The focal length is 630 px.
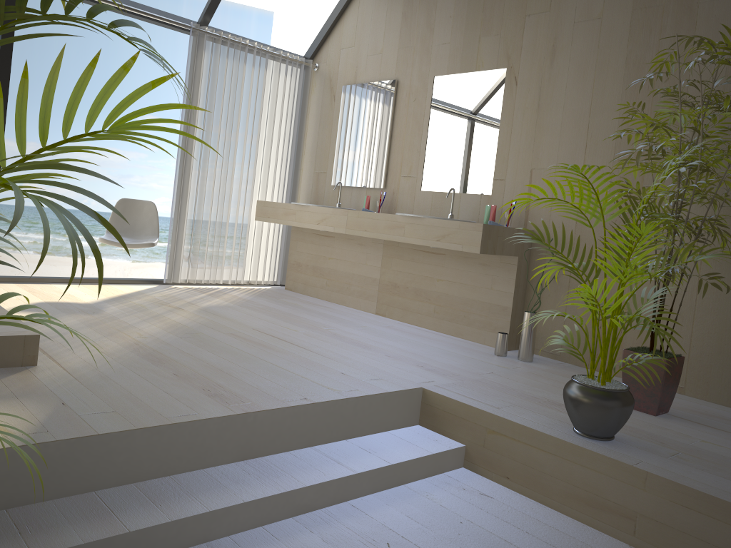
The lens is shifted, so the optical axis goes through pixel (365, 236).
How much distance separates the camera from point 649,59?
3555 mm

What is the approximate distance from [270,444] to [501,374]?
4.76 ft

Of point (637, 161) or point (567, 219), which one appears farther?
point (567, 219)

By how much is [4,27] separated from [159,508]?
1.38m

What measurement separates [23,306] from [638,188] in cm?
262

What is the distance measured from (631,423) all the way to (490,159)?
84.1 inches

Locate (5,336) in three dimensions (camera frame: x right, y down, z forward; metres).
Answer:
(-1.38, 0.38, 2.42)

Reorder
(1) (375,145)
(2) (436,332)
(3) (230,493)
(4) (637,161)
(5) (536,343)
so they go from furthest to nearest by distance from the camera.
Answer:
(1) (375,145), (2) (436,332), (5) (536,343), (4) (637,161), (3) (230,493)

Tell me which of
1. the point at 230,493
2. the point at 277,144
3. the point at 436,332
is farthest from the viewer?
the point at 277,144

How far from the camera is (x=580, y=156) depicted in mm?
3831

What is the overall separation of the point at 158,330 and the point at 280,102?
280 centimetres

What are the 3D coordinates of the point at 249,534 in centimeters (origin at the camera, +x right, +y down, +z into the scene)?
(-35, 91, 192)

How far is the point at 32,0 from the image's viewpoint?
13297 mm

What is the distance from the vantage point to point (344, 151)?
5.42 metres

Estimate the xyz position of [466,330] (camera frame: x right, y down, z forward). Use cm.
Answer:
(67, 63, 421)

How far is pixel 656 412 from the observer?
9.21 ft

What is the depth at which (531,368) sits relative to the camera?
11.6ft

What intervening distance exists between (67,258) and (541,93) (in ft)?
41.9

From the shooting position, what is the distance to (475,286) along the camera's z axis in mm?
4174

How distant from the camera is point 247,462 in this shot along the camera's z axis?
223 centimetres

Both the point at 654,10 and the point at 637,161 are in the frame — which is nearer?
the point at 637,161

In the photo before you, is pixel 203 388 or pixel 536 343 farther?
pixel 536 343

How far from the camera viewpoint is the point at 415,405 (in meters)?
2.83
